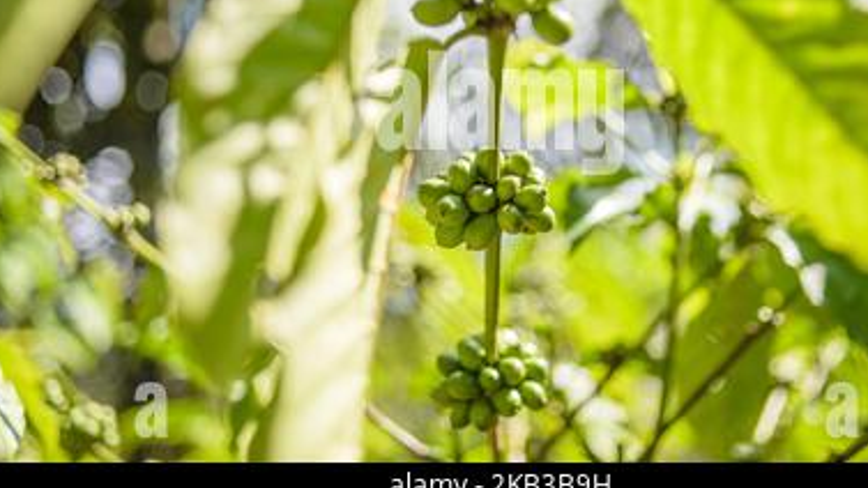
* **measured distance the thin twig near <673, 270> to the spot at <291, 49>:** 399 millimeters.
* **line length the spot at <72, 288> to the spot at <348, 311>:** 649 millimeters.
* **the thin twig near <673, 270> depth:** 802 millimeters.
